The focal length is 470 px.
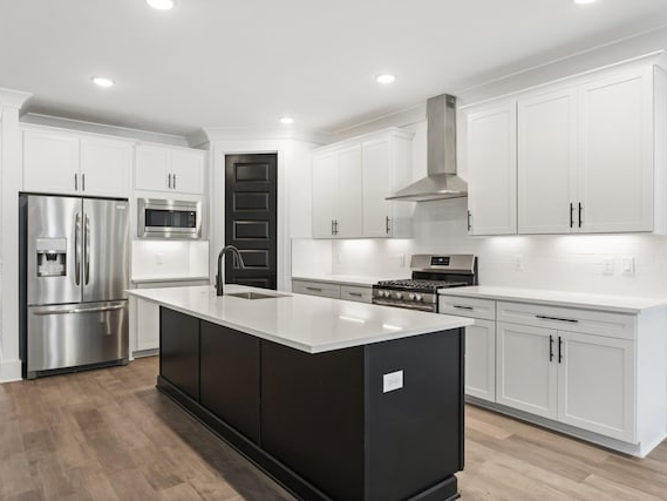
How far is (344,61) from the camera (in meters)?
3.67

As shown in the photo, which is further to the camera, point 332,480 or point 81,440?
point 81,440

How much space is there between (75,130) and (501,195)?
167 inches

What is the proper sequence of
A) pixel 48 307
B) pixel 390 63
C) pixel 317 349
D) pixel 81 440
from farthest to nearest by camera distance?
1. pixel 48 307
2. pixel 390 63
3. pixel 81 440
4. pixel 317 349

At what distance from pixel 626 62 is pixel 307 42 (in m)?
2.12

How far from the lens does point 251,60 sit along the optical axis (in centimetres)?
363

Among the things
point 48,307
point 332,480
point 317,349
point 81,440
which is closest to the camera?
point 317,349

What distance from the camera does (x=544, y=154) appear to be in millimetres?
3451

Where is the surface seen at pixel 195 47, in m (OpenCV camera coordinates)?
(-1.00, -1.46, 3.38)

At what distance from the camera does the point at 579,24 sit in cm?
304

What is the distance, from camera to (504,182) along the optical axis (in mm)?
3714

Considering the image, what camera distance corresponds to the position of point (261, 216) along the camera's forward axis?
5719mm

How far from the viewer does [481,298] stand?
3576 millimetres

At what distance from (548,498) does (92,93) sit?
4.73 metres

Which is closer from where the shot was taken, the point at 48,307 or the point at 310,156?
the point at 48,307

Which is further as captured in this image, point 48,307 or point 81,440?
point 48,307

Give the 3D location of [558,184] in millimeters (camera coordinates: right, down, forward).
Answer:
(1613, -471, 3369)

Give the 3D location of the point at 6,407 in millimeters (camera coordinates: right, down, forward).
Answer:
(-2567, 1233, 3674)

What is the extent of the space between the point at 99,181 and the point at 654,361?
511 centimetres

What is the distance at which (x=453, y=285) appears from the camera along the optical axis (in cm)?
410

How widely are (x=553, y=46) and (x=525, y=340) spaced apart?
6.92ft

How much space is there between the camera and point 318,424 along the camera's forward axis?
7.49 ft

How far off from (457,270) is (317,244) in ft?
6.98
